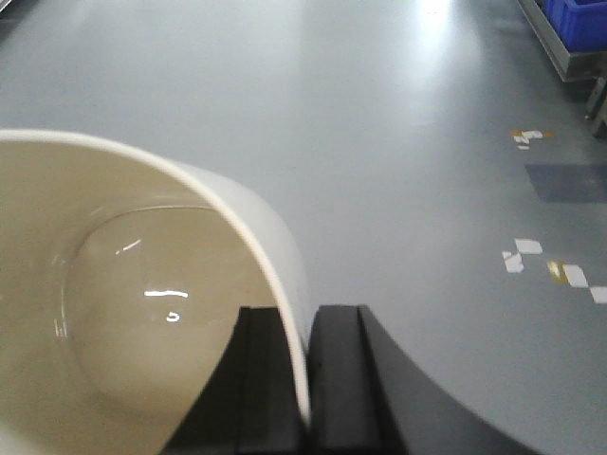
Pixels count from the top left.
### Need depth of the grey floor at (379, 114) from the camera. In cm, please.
179.7 centimeters

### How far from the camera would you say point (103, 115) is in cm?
185.1 centimeters

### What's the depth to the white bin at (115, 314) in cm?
18.0 centimeters

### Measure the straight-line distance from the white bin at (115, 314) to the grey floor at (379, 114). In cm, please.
170.9 centimeters

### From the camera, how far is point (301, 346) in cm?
9.6 centimeters

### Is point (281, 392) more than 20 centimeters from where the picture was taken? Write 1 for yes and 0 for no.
0

